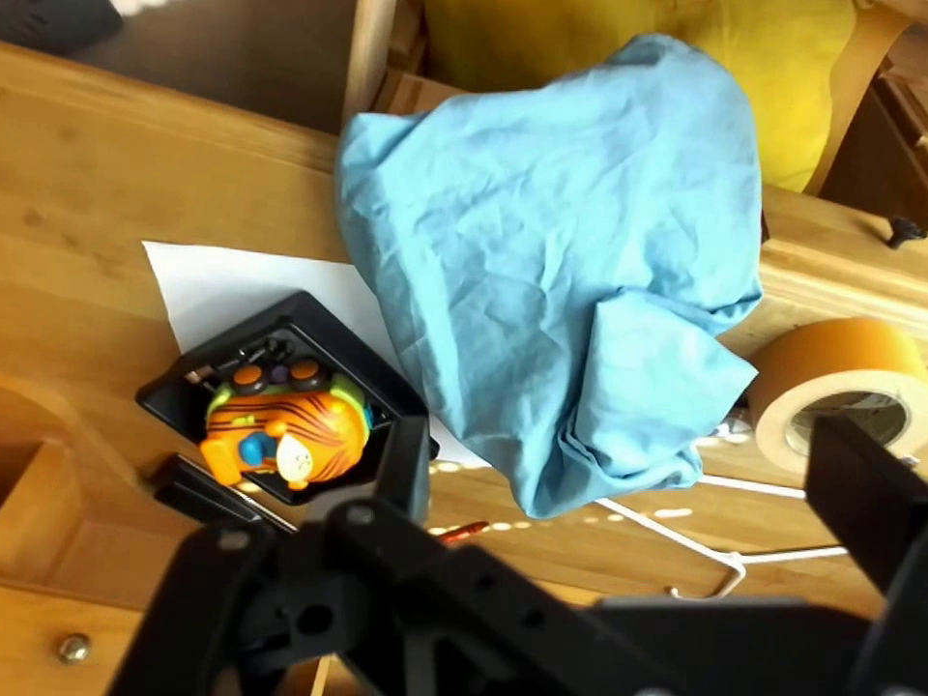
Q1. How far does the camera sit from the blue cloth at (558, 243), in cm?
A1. 41.0

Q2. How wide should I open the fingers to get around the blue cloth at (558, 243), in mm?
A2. 248

